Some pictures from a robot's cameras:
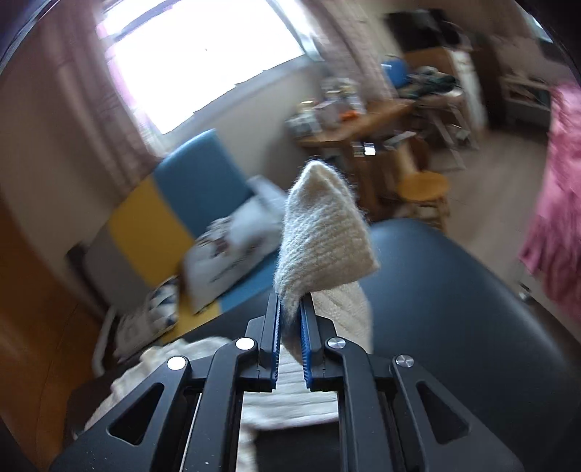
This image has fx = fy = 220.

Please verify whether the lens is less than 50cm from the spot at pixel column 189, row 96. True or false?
False
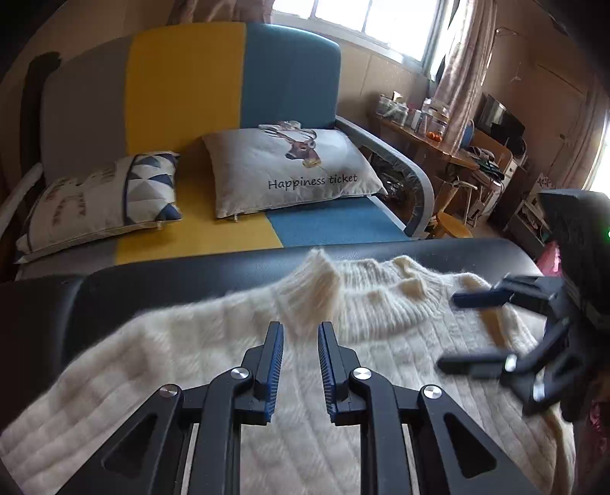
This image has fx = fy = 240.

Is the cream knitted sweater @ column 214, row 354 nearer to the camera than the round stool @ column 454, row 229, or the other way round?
The cream knitted sweater
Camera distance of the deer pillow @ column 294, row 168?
59cm
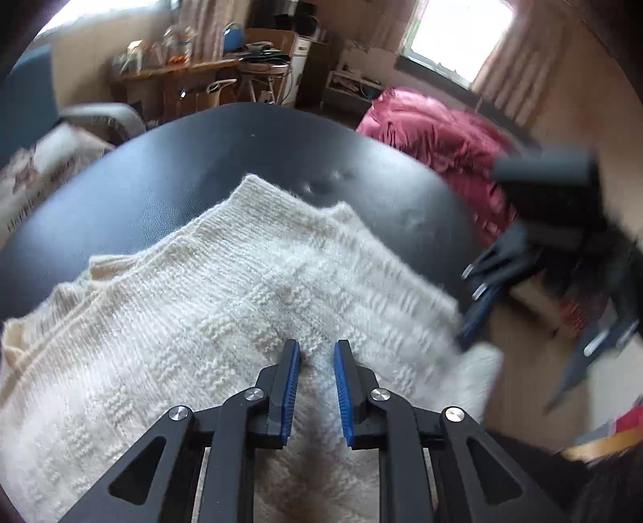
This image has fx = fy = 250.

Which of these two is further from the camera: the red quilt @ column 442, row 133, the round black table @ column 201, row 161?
The red quilt
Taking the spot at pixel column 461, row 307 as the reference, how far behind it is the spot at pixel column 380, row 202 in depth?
6cm
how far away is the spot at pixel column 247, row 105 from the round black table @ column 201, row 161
26cm
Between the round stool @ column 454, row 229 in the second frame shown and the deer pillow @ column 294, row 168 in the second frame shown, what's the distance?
93cm
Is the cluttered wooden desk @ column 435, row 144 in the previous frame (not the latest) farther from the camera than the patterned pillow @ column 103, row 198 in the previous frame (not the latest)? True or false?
True
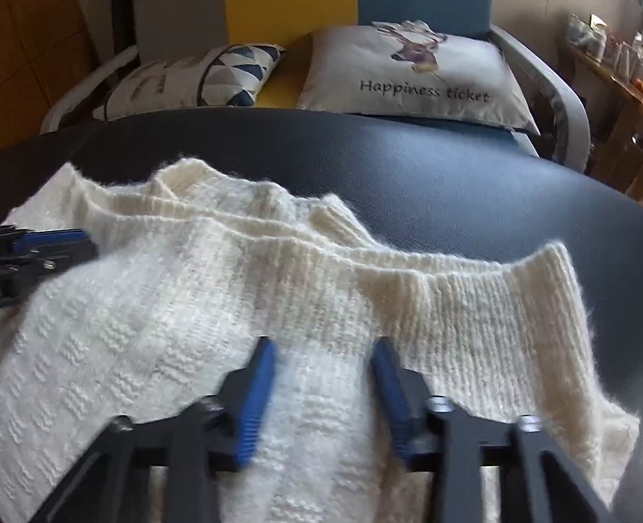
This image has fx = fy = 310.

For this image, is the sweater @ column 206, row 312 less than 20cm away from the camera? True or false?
True
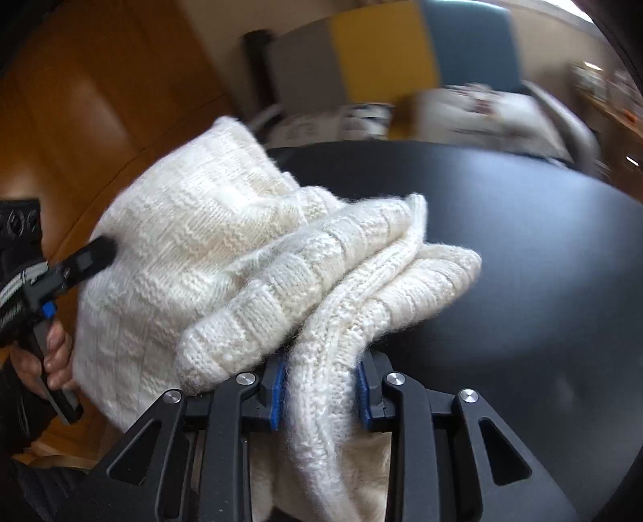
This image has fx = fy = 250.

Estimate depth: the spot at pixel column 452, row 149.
29cm
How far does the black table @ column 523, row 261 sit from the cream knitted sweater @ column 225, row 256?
23cm
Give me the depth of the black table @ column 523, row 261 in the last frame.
16cm
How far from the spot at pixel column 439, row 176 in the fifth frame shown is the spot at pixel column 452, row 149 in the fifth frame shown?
8cm
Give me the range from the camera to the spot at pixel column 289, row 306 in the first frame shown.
11cm
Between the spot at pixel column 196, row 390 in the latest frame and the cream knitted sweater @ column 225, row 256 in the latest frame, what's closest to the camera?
The spot at pixel column 196, row 390 in the latest frame
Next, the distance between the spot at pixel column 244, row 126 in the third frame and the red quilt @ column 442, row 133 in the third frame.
63cm
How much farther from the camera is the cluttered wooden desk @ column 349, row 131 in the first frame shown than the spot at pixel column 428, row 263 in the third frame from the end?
59cm
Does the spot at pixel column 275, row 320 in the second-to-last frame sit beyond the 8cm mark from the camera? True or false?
True
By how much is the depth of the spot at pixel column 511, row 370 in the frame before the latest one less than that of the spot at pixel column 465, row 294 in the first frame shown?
11cm
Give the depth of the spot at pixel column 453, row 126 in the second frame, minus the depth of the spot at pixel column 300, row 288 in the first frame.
95cm
